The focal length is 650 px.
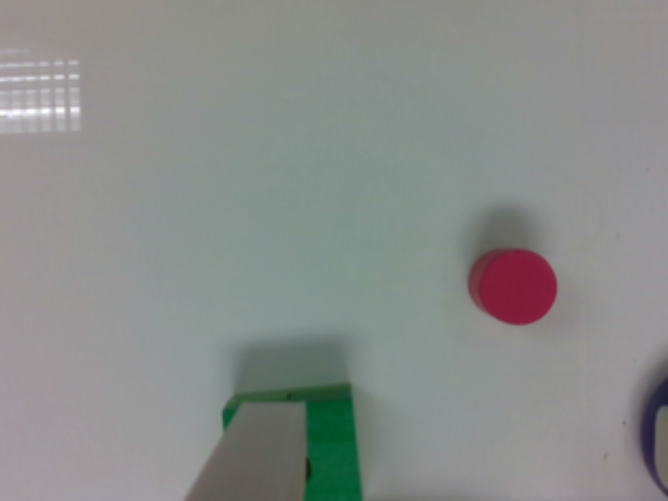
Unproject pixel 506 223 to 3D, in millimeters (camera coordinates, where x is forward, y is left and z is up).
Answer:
(320, -84, 13)

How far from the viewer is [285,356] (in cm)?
32.6

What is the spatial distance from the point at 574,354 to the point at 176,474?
0.20m

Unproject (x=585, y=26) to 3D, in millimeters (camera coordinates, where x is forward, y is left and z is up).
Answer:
(315, -120, 107)

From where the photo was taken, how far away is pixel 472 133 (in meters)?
0.32

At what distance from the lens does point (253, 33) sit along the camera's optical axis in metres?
0.32

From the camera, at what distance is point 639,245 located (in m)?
0.32

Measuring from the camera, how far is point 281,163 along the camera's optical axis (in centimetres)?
32.1

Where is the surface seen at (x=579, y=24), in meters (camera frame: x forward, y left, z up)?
(0.315, -0.117, 0.108)

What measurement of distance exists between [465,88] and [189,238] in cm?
15.3

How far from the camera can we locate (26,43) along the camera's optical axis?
0.32 m

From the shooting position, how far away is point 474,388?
1.064 feet

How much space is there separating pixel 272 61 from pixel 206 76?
0.108 ft

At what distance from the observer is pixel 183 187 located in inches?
12.70

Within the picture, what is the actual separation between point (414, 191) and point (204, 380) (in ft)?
0.46

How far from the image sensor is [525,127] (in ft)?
1.04

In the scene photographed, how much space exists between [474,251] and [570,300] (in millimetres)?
52

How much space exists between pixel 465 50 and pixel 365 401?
0.18 metres
